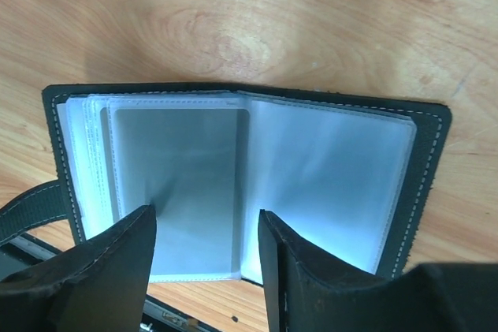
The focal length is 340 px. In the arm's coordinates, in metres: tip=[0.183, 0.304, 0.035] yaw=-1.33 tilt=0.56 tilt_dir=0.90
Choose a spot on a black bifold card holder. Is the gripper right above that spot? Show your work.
Black bifold card holder: pixel (213, 151)
Spot straight below the gripper: (208, 210)
Offset right in the picture ≈ 0.003 m
Offset up in the picture ≈ 0.028 m
Picture right, in the arm's axes = (cos(yaw), sin(yaw)) = (cos(-1.33), sin(-1.33)) = (0.238, -0.971)
Picture up, in the arm's axes = (-sin(yaw), cos(yaw)) = (0.971, 0.238)
Move = offset right × picture right + offset up × picture up = 0.003 × (0.238, -0.971) + 0.028 × (0.971, 0.238) = (0.028, 0.004) m
Target = tip + move = (0.183, 0.304) + (0.028, 0.004) = (0.211, 0.308) m
Distance to move = √(0.028² + 0.004²) = 0.028 m
Lined up (within 0.02 m)? 0.028 ≥ 0.02, so no
